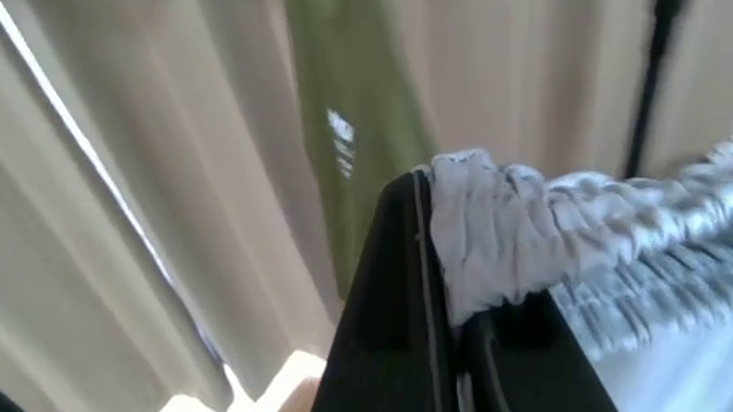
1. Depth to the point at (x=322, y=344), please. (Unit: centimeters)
100.1 centimeters
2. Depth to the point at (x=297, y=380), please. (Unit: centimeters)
100.4 centimeters
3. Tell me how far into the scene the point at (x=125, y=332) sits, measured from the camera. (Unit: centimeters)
83.5 centimeters
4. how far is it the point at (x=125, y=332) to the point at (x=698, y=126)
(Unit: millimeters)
1036 millimeters
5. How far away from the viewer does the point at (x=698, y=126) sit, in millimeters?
892 millimeters
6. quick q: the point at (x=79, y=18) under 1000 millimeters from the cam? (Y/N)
Y
